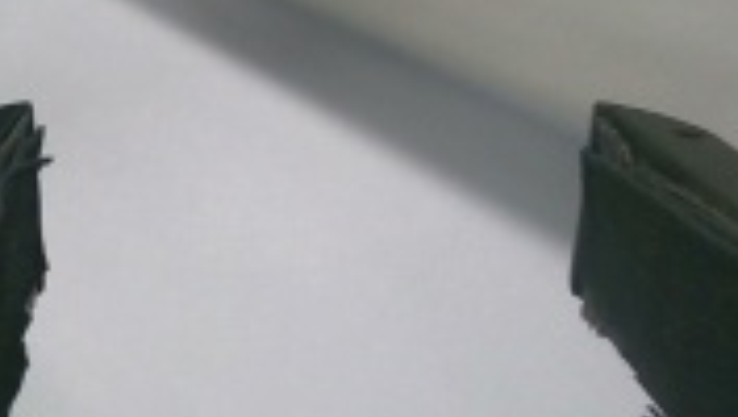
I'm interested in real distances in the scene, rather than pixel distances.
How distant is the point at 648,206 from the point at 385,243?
0.682 ft

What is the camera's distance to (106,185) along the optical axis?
33.3cm

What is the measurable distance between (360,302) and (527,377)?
0.054 metres

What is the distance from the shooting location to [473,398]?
263 millimetres

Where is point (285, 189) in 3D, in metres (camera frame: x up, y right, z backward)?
(0.007, -0.030, -0.316)

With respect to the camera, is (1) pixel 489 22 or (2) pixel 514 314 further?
(1) pixel 489 22

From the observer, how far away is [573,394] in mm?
259

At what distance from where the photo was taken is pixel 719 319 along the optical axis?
0.268 ft

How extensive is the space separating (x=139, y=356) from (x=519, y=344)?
11.7cm

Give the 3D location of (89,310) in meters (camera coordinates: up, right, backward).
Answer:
(-0.035, -0.095, -0.303)

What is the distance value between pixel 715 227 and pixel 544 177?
0.715 feet

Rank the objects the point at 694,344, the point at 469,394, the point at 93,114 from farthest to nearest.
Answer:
the point at 93,114
the point at 469,394
the point at 694,344

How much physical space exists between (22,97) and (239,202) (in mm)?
123

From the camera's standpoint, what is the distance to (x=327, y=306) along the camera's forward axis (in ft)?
0.944

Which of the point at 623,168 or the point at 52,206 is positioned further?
the point at 52,206

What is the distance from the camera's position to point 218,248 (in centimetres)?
30.8

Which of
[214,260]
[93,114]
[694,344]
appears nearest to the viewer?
[694,344]

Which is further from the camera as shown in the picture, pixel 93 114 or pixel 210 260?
pixel 93 114

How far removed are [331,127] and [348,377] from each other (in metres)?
0.095

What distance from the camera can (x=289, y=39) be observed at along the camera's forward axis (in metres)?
0.356

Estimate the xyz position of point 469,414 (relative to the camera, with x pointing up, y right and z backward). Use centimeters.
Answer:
(-5.6, 2.6, -26.1)

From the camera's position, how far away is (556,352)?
0.875 feet

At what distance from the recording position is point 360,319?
283 mm
